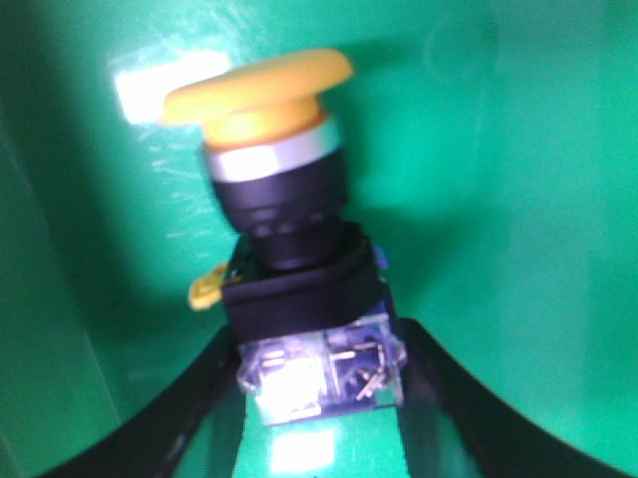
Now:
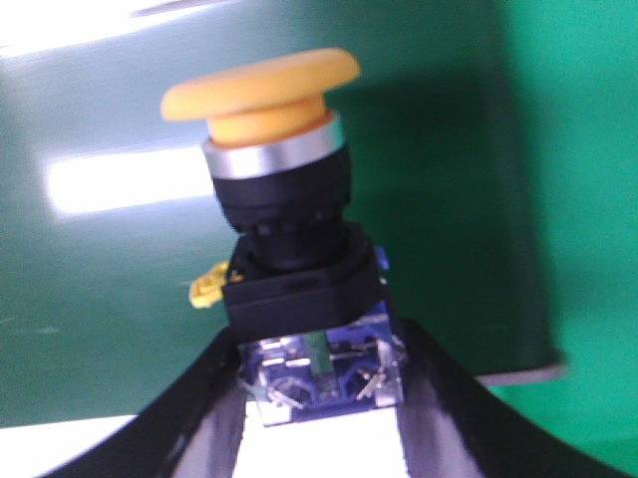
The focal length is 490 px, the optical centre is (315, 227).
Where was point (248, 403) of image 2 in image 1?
moved
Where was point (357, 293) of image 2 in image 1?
moved
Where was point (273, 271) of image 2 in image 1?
moved
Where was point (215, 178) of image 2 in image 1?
moved
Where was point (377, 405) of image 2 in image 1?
moved
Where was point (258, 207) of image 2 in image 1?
moved
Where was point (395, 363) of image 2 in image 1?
moved
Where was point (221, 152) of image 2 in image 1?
moved
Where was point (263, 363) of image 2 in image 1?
moved
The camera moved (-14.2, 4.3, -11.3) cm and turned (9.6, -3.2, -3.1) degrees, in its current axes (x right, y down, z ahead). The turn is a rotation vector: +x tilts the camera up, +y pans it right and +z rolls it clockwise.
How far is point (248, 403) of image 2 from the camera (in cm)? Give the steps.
Same point in image 1: it moved, so can't triangulate
Estimated depth ≈ 10.7 cm
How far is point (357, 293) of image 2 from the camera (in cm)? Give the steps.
Same point in image 1: it moved, so can't triangulate
Estimated depth ≈ 9.8 cm
